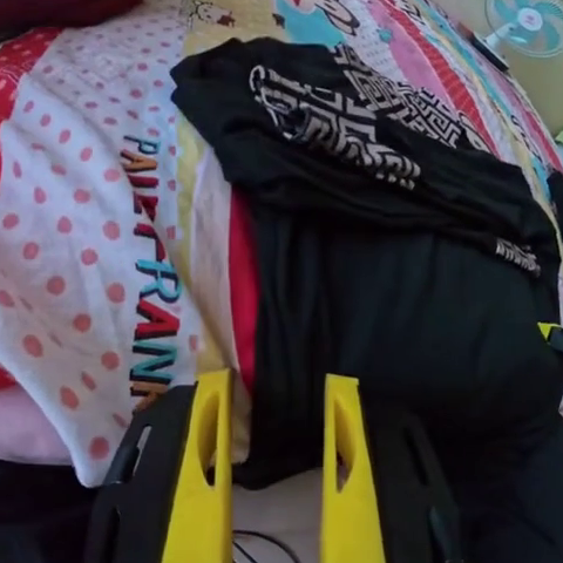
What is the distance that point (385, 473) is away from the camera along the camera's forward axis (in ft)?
0.237

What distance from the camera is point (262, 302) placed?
16.4cm

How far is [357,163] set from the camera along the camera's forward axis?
8.99 inches

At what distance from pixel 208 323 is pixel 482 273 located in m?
0.253

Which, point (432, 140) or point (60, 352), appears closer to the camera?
point (60, 352)

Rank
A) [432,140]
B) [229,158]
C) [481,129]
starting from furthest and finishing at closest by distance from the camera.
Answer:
[481,129] > [432,140] > [229,158]

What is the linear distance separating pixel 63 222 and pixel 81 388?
0.076m

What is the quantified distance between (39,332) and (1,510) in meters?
0.096

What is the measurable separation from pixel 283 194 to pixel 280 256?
0.036 m

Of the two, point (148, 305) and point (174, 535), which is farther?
point (148, 305)

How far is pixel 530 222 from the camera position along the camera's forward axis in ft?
1.120

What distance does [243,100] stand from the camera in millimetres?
201

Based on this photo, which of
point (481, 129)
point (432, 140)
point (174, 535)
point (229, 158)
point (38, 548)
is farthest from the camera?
point (481, 129)

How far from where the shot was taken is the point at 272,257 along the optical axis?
0.580 ft

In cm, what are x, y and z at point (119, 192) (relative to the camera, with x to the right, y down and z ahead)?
(-6.9, -4.2, 13.7)

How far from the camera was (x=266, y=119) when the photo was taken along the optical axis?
0.198m

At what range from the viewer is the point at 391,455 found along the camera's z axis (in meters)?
0.078

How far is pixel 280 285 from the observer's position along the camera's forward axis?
0.170 m

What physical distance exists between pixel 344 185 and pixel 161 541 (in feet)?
0.702

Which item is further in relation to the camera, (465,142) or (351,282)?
(465,142)

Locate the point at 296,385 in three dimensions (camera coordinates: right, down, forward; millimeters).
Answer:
(7, 51, 159)

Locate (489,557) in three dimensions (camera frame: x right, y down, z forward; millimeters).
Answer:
(252, 297, 244)

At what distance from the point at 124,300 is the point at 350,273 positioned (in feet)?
0.432
